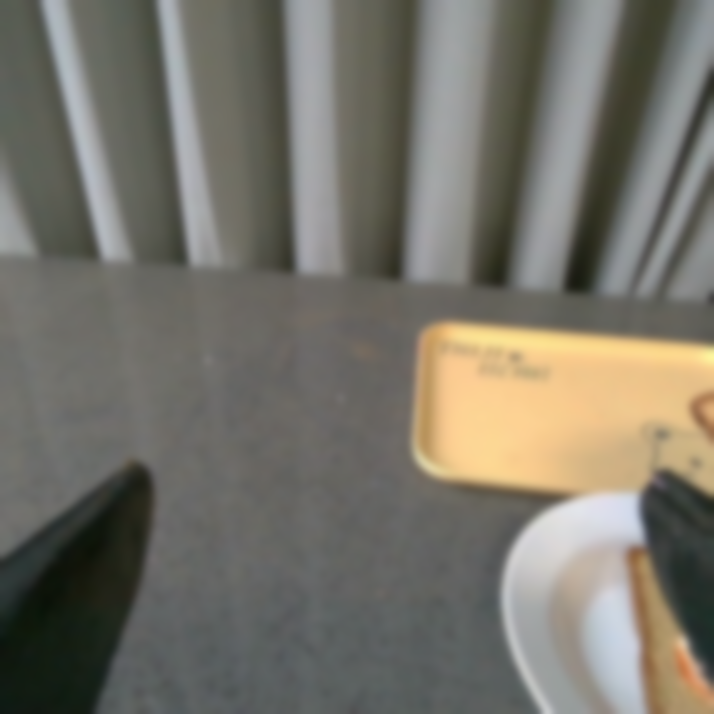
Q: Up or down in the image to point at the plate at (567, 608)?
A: For pointing at the plate at (567, 608), the required shift in the wrist image is down.
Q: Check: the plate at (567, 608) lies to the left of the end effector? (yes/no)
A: No
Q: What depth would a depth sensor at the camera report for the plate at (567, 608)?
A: The plate at (567, 608) lies at roughly 13.7 inches from the camera.
